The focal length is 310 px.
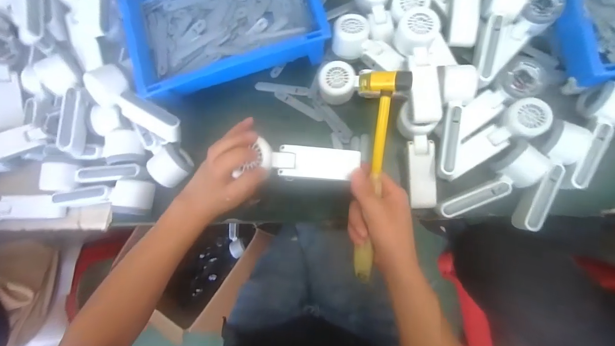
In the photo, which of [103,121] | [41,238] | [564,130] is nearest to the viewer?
[564,130]

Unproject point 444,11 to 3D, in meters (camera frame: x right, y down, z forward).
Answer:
(0.217, -0.256, 0.489)

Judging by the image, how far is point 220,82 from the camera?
489 mm

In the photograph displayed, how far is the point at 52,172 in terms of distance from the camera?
50.9 centimetres

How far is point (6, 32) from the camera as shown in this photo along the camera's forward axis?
1.637ft

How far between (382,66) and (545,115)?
237mm

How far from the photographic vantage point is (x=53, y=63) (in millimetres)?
499

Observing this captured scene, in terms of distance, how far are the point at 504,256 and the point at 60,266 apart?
97.1 centimetres

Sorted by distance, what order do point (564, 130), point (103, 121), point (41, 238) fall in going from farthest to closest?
point (41, 238) → point (103, 121) → point (564, 130)

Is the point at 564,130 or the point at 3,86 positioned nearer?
the point at 564,130

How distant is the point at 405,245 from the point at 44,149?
1.893 feet

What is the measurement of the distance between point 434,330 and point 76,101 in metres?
0.601

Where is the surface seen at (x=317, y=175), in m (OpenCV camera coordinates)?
(0.012, 0.003, 0.390)

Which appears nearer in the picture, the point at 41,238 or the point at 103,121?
the point at 103,121

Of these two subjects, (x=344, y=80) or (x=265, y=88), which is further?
(x=265, y=88)

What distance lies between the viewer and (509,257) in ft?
1.629

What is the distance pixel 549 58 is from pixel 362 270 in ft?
1.477

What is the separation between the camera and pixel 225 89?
0.515m

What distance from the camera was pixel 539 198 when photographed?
43.8 cm

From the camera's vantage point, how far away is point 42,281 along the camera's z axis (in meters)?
0.681

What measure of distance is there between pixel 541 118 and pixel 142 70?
1.940 ft

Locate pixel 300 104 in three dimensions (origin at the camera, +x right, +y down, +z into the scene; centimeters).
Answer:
(-1.2, -11.6, 52.6)

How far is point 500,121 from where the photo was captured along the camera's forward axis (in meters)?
0.463
